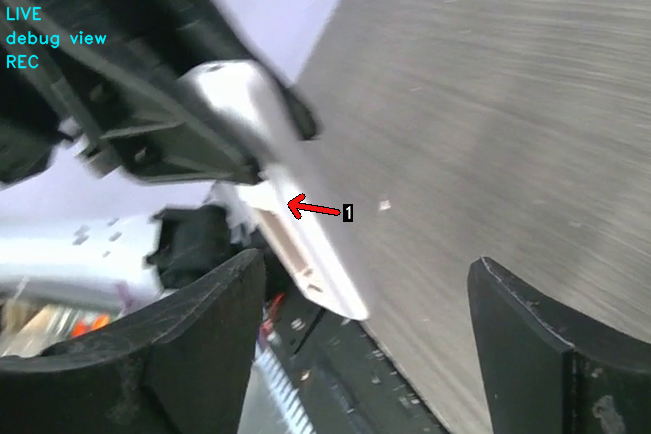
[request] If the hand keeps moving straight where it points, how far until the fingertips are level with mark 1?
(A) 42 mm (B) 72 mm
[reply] (A)
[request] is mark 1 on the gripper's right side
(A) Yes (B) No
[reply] (B)
